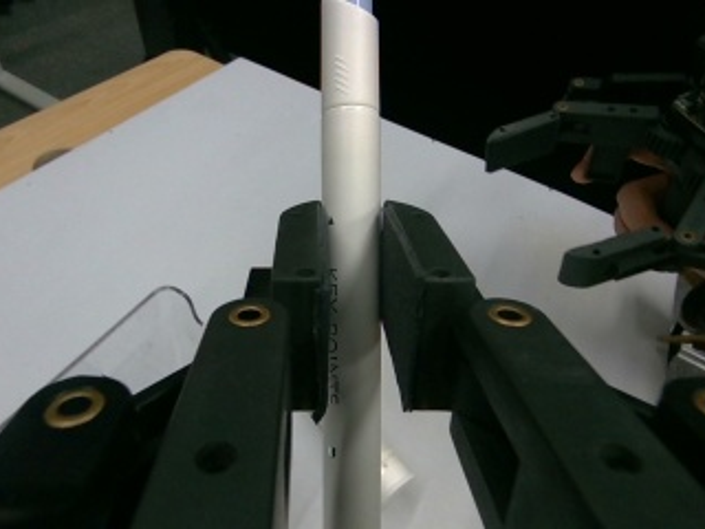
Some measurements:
<question>Find the depth of the long white marker at (353, 221). (in centimetres) Round it.</question>
<answer>9cm</answer>
<question>Find the depth of the spot at pixel (18, 327). (in centimetres) Round it.</question>
<answer>29cm</answer>
<question>Find the depth of the spot at pixel (263, 349). (in centimetres) Round it.</question>
<answer>6cm</answer>
<question>Find the depth of the spot at pixel (93, 164). (in centimetres) Round it.</question>
<answer>40cm</answer>
<question>Find the depth of the spot at pixel (128, 300). (in centimetres) Round it.</question>
<answer>32cm</answer>
